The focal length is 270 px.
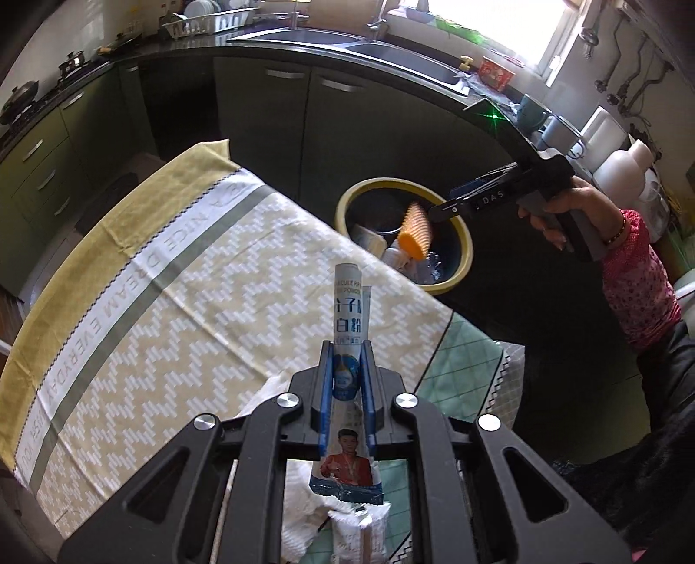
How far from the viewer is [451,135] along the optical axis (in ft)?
1.792

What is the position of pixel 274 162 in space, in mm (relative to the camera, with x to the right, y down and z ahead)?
(-260, -453, 897)

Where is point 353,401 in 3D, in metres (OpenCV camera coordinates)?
(0.003, 0.046, 0.098)

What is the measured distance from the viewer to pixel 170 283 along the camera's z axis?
0.811 ft

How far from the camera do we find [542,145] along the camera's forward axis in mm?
502

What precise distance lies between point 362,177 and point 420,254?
0.495m

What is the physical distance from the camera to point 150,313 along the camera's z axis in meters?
0.228

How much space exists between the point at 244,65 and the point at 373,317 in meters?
0.845

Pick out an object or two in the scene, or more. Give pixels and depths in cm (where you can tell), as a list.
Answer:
- sink counter (391,48)
- sleeve (417,232): 39.4 cm
- rolled white-and-blue powder sachet (348,304): 11.1 cm
- bin (467,243): 41.4 cm
- white packet (356,534)

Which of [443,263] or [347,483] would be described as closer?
[347,483]

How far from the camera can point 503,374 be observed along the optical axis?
265mm

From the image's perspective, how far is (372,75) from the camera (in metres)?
0.498

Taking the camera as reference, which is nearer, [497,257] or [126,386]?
[126,386]

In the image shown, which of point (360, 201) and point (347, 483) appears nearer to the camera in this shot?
point (347, 483)

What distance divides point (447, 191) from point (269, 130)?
0.614 meters

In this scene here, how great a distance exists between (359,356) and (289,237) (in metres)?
0.222

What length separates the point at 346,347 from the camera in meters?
0.106

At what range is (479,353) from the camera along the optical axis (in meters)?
0.273
